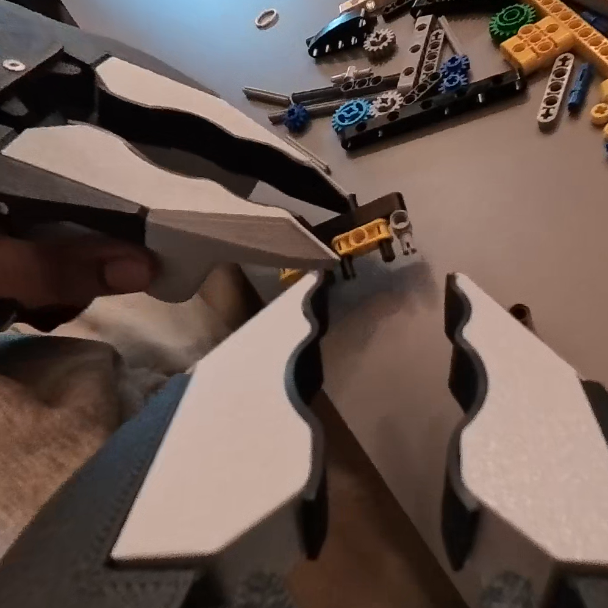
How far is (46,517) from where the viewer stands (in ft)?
0.24

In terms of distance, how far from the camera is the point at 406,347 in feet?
0.57

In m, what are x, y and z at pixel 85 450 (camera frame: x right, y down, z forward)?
(-0.080, 0.058, 0.209)

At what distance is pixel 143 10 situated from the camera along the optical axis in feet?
1.48

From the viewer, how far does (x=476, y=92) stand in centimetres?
20.7

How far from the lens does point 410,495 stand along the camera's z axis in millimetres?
148

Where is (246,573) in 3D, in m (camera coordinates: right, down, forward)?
(-0.006, 0.036, 0.066)

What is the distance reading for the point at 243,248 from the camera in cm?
16.7

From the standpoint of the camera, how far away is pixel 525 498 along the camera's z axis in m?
0.07

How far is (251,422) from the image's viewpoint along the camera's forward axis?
0.277 feet

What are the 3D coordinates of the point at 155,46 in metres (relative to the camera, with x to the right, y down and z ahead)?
(-0.103, -0.194, 0.404)

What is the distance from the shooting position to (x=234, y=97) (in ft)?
1.03
